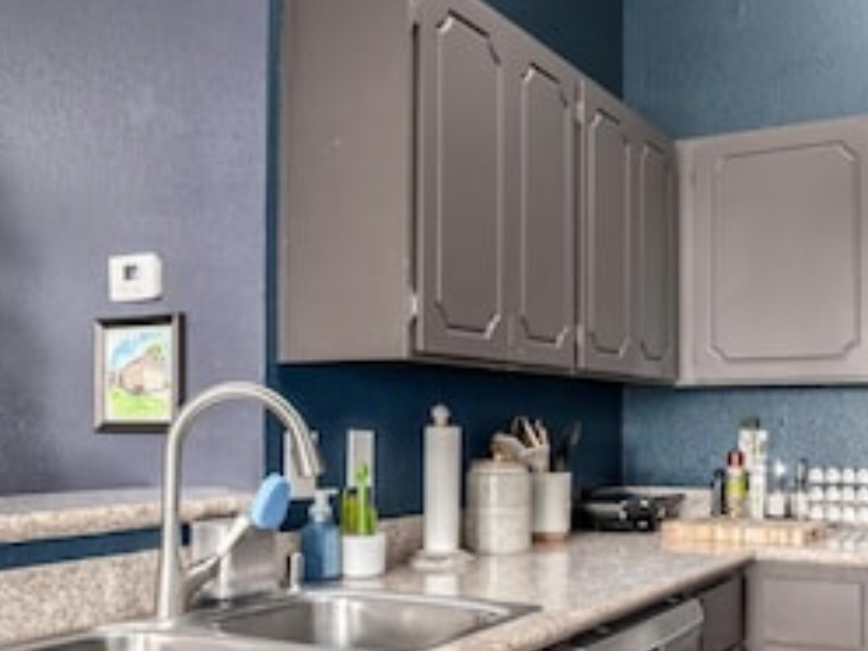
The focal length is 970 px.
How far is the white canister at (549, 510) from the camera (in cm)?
281.6
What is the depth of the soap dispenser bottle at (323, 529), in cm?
209.6
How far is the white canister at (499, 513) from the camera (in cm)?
252.3
